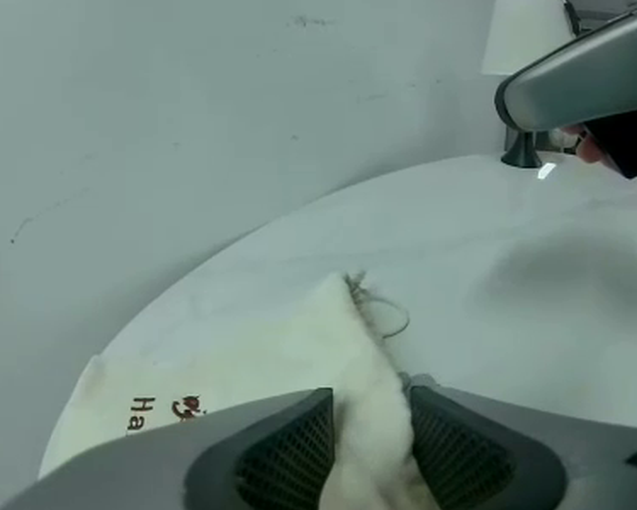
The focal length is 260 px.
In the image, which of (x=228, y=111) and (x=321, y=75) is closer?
(x=228, y=111)

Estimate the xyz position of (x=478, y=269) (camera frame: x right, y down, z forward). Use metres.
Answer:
(0.175, 0.015, 0.247)

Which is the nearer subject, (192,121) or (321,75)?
(192,121)

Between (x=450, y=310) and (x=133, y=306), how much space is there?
44.4cm

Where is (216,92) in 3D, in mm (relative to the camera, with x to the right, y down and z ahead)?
(-153, -232, 336)

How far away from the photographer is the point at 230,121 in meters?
0.36

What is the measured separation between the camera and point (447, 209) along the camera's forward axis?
0.36 m

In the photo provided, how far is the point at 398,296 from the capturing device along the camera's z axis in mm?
250

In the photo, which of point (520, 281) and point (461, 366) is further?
point (520, 281)

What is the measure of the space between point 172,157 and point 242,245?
0.17 metres

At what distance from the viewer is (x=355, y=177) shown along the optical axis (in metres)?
0.53

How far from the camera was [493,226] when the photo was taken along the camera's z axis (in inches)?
11.81

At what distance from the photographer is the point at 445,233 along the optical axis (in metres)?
0.32

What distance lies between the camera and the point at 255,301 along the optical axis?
30.2 cm

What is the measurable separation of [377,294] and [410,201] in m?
0.23

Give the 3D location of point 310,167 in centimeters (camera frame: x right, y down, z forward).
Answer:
(-1.8, -16.1, 46.6)

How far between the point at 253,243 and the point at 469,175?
17.14 inches

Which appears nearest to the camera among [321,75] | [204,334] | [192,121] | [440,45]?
[204,334]

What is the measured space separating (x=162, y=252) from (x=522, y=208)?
56.0 cm

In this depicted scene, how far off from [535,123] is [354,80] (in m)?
0.47

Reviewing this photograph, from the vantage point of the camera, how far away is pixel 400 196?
1.427 ft

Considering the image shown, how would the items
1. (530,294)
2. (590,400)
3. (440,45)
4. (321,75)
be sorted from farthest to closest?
(440,45) > (321,75) > (530,294) > (590,400)

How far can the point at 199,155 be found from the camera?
0.36 metres
